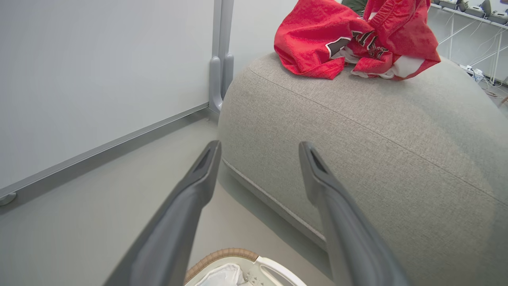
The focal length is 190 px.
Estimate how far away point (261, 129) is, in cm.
33.4
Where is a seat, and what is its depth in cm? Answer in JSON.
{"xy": [356, 139], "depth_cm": 26.3}
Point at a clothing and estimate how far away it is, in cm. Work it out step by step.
Pixel: (313, 44)
Edge pixels: (274, 40), (436, 40)
Apparent size = 436 - 274 = 162 px
Real size ≈ 24.7 cm
Depth = focal length · real size / apparent size = 190 · 24.7 / 162 = 29.0 cm
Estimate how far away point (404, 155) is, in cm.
24.2
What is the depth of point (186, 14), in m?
0.465
